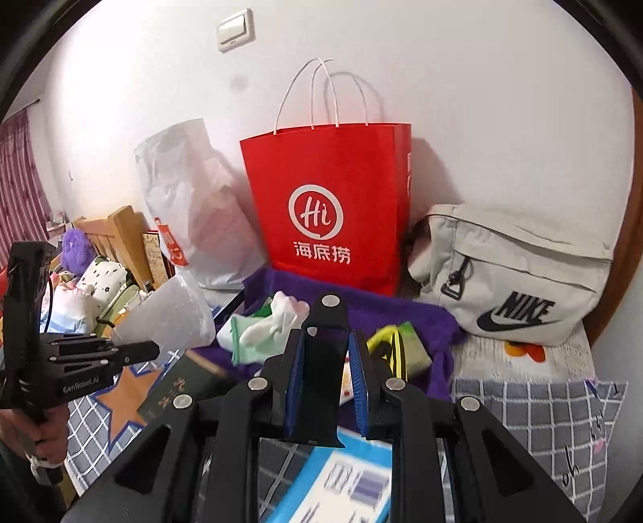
**Question:** what is distance of the spot at pixel (356, 115) to the camera
(Unit: mm) Tell me briefly.
**Answer:** About 343 millimetres from the camera.

**Question:** what is distance of the spot at pixel (336, 97) to the camera
(Unit: mm) Tell me briefly.
**Answer:** About 334 millimetres from the camera.

**Question:** what is distance of the spot at pixel (358, 303) to the camera
(Unit: mm) Tell me briefly.
**Answer:** About 382 millimetres from the camera.

**Question:** what is distance of the spot at pixel (251, 300) to the camera
(Unit: mm) Tell me briefly.
**Answer:** About 420 millimetres from the camera.

